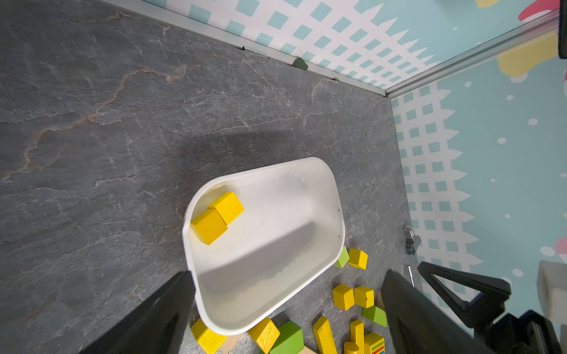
### Determine whether the yellow block at (229, 207) is narrower than 0.05 meters. Answer yes or no.
yes

### Can you measure the white tray at (282, 242) to the yellow block at (229, 207) in m?
about 0.122 meters

### What's the z-distance of the yellow block at (229, 207) from the camera in m?
about 0.260 meters

### Along the viewing direction, how far away is the white tray in m?
about 0.335 meters

